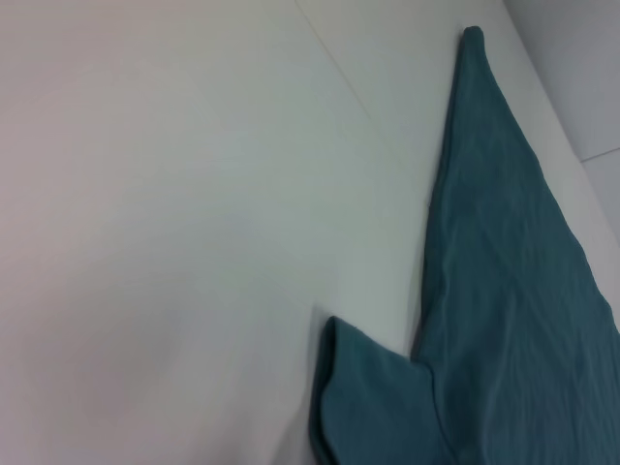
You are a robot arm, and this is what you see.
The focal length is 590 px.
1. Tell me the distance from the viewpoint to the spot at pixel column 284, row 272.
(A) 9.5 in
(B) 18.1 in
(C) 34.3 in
(A) 9.5 in
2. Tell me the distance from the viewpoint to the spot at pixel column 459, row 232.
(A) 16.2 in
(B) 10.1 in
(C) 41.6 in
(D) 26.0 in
(A) 16.2 in
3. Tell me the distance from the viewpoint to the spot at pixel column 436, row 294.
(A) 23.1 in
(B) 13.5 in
(B) 13.5 in
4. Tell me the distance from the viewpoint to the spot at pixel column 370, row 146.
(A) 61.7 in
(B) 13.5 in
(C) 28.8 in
(B) 13.5 in
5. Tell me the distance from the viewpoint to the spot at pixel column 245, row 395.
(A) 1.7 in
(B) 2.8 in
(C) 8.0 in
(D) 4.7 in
(C) 8.0 in
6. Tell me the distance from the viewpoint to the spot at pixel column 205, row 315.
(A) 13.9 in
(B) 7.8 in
(B) 7.8 in
